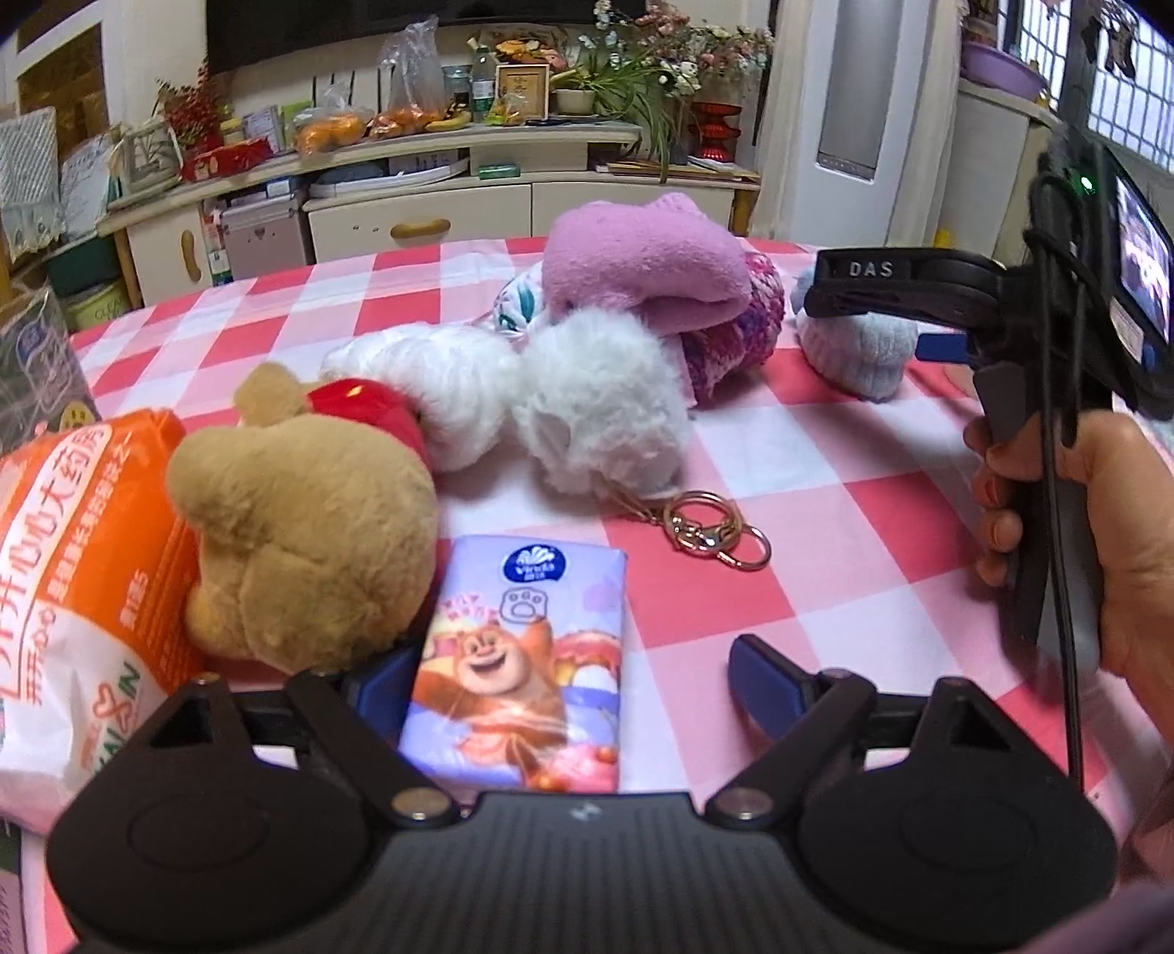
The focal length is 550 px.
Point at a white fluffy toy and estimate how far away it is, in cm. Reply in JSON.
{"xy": [588, 412], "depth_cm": 17.5}
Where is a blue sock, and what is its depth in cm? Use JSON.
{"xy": [859, 353], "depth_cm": 25.2}
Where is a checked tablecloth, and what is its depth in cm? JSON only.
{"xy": [844, 470], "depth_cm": 22.1}
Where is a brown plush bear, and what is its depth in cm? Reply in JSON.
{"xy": [309, 514], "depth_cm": 10.7}
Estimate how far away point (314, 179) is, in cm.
103.3
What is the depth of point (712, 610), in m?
0.17
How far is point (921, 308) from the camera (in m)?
0.17
